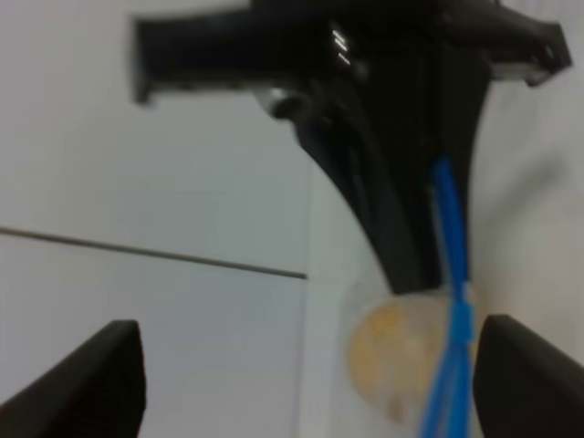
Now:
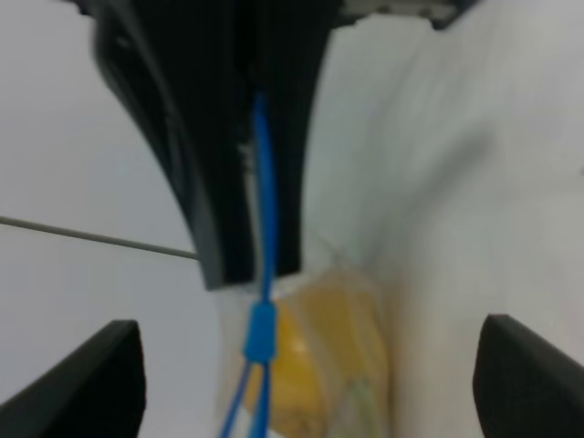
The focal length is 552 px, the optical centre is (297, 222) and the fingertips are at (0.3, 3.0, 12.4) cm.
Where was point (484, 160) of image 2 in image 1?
[556, 182]
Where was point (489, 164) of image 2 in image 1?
[561, 186]
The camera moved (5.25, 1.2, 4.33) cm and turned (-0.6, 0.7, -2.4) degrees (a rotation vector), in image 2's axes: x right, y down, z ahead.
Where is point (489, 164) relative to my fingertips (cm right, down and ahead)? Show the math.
Same point in image 1: (561, 186)
Lens distortion: small
With the camera's turn undone = (561, 186) rotated by (0.6, -0.7, 2.4) degrees = (554, 191)
Disparity in x = 554 - 489 = 65 px
Pixels from centre = 554 - 297 = 257 px
Depth = (focal length * move right - pixels from centre * move ahead) / disparity = (552 * 5.25 - 257 * 4.33) / 65 = (2898 - 1112.81) / 65 = 1785.19 / 65 = 27.5 cm
Right of the camera = (x - centre x) * depth / focal length = (489 - 297) * 27.5 / 552 = 9.6 cm
Down from the camera = (y - centre y) * depth / focal length = (164 - 222) * 27.5 / 552 = -2.9 cm
Offset = (right, down, depth) - fingertips = (9.6, -2.9, 27.5) - (0.3, 3.0, 12.4) = (9.3, -5.9, 15.1) cm
Would closing now pinch that exact spot? no
